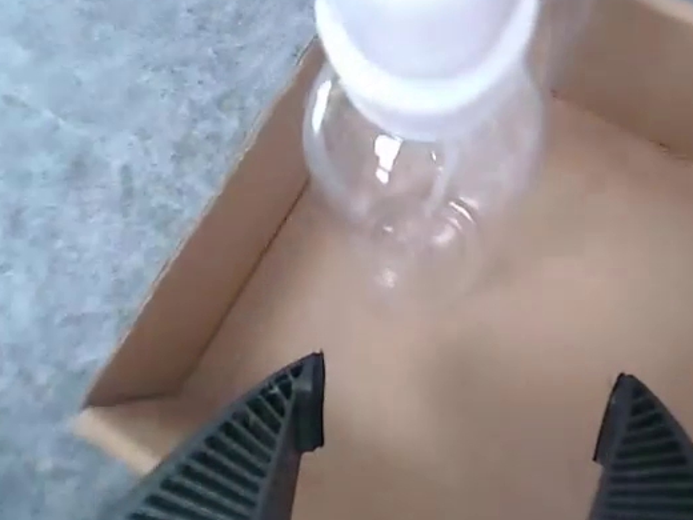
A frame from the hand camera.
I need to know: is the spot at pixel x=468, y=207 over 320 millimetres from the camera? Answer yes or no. No
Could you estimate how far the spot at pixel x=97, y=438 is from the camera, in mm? 125 millimetres
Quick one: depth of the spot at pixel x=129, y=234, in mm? 199 millimetres
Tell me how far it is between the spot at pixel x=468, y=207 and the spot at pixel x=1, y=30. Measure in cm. 17.7 centimetres
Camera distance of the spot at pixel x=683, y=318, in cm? 17.4 centimetres
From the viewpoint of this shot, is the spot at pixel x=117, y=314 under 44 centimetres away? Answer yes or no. Yes
